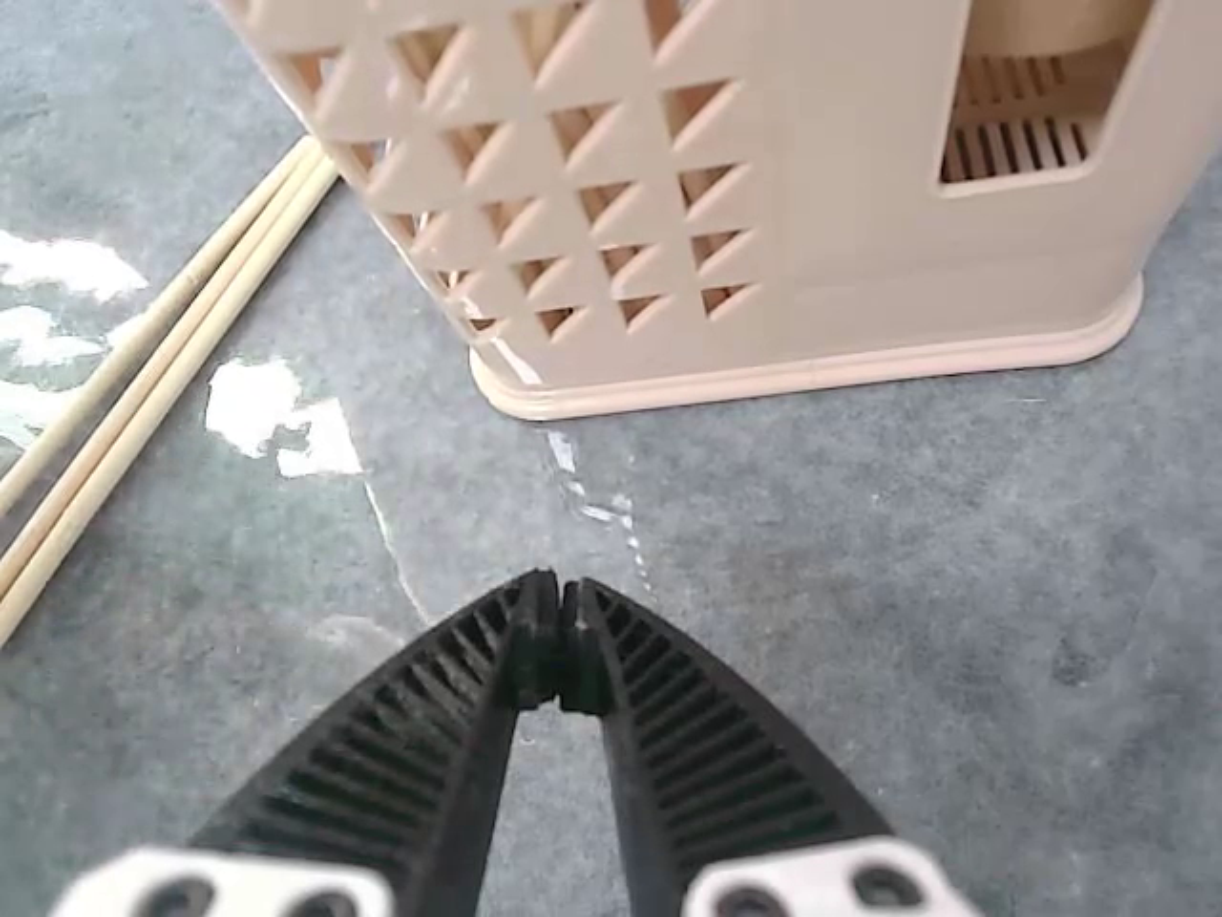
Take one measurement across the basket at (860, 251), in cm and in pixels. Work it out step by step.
Actual size ≈ 13.0 cm
Edges: (371, 210), (1175, 210)
Apparent size = 1175 - 371 = 804 px
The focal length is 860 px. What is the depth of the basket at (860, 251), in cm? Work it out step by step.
Distance = focal length * actual size / apparent size = 860 * 13.0 / 804 = 13.9 cm
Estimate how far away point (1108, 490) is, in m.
0.17
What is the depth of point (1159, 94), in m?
0.12
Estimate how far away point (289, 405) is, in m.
0.21
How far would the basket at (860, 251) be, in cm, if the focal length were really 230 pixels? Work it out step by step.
Distance = focal length * actual size / apparent size = 230 * 13.0 / 804 = 3.7 cm
